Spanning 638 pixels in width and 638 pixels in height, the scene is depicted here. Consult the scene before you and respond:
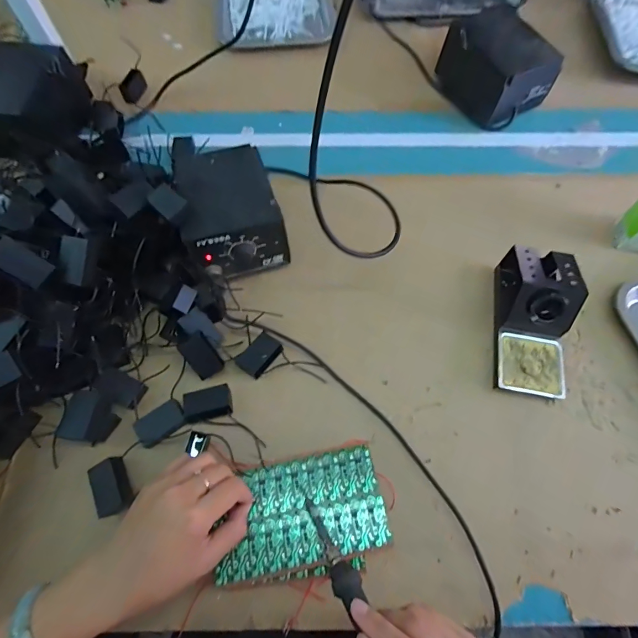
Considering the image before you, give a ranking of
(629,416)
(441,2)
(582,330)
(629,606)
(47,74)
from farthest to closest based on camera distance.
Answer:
(441,2) > (47,74) > (582,330) > (629,416) > (629,606)

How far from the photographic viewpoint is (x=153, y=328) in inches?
17.83

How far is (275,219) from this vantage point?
435 millimetres

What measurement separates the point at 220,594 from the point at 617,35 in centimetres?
99.1

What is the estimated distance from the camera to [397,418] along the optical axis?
42.4cm

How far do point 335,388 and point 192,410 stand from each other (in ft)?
0.508

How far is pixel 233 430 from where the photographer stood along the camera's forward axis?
16.45 inches

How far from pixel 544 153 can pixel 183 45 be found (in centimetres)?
64.5

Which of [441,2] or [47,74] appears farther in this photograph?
[441,2]

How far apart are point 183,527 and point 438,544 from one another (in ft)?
0.792

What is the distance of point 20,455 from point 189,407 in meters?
0.180

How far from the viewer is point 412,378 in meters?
0.446

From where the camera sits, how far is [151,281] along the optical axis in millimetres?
434

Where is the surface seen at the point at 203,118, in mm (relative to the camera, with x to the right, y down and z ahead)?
(-181, -314, 611)

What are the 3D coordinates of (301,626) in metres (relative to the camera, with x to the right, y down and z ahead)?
(-0.016, 0.274, 0.348)

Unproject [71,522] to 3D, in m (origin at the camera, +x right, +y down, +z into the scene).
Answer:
(-0.236, 0.194, 0.372)

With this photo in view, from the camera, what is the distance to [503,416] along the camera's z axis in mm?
431

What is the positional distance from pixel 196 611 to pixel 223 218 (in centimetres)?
38.6

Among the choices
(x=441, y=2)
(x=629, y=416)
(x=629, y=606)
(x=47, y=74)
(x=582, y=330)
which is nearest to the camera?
(x=629, y=606)

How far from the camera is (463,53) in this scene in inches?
22.93

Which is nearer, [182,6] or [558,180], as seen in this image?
[558,180]

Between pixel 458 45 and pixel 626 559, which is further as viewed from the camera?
pixel 458 45

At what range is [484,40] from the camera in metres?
0.551
